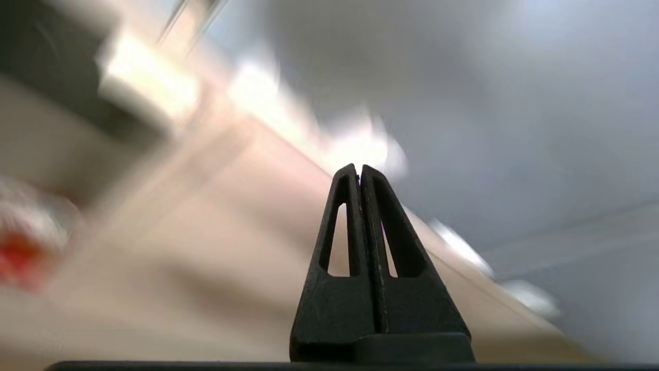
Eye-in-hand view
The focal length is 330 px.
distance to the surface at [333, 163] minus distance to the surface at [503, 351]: -55 centimetres.
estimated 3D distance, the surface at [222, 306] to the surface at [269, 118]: 58 centimetres.
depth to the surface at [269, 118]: 35 centimetres.
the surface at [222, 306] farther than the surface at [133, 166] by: 35 centimetres.
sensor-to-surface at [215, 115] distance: 35 centimetres.
